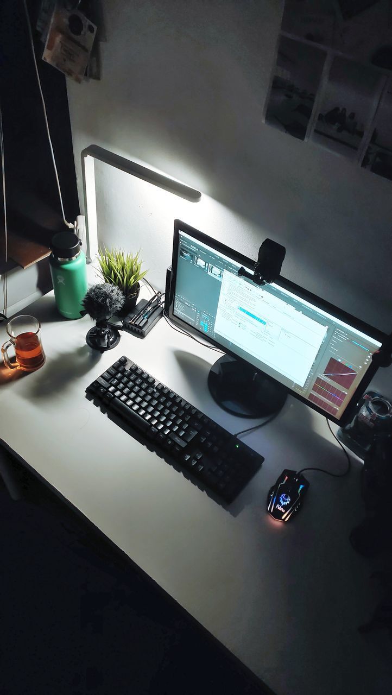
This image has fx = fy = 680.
Q: gripper aperture needed for the teal water bottle? [m] Digits only.
A: 0.09
Q: Going by actual dimensions, which is the bigger object here, the teal water bottle or the computer monitor?
A: computer monitor
Q: What is the length of the monitor stand at its widest or tallest, whichever is longer? [m] Digits only.
A: 0.20
